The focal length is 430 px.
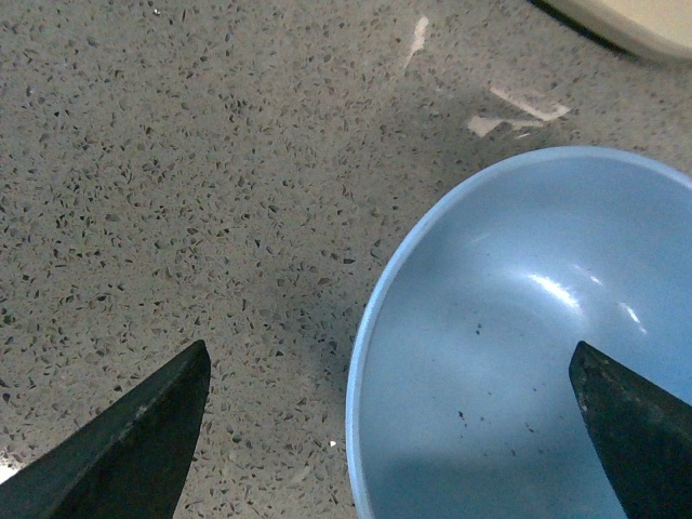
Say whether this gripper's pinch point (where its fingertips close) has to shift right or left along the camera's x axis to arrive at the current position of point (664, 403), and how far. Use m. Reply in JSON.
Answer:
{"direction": "right", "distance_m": 0.049}

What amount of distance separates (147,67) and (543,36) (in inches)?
6.50

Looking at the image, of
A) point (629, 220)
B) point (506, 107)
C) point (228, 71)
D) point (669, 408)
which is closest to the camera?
point (669, 408)

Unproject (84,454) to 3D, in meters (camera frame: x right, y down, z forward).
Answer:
(-0.040, 0.029, 0.065)

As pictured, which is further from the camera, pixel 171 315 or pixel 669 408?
pixel 171 315

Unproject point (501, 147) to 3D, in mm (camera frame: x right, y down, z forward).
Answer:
(64, -49, 177)

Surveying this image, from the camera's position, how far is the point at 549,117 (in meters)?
0.184

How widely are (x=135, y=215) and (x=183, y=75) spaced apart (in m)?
0.054

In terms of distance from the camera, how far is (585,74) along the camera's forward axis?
19.1 cm

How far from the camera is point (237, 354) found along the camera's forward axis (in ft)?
0.477

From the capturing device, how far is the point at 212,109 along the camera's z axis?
15.5cm

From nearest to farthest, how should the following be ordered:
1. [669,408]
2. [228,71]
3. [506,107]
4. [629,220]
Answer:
[669,408], [629,220], [228,71], [506,107]

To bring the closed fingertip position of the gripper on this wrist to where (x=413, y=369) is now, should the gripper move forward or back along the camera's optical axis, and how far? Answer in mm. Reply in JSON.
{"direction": "forward", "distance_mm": 46}

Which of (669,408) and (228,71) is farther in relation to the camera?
(228,71)

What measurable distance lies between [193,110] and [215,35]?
3.2 cm

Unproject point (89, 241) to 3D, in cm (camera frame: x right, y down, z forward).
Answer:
(-8.4, -0.8, 14.1)

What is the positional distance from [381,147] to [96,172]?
10.1 cm

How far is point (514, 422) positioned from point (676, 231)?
8.2 cm

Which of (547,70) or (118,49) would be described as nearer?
(118,49)

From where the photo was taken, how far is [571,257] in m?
0.157

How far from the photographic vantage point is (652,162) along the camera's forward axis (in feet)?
0.376

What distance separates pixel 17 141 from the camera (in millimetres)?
140

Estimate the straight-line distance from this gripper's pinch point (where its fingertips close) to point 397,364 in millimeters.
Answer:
46

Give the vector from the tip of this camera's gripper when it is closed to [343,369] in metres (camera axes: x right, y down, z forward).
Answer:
(-0.010, 0.015, 0.051)

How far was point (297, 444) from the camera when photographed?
146mm

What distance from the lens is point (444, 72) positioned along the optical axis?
6.95 inches
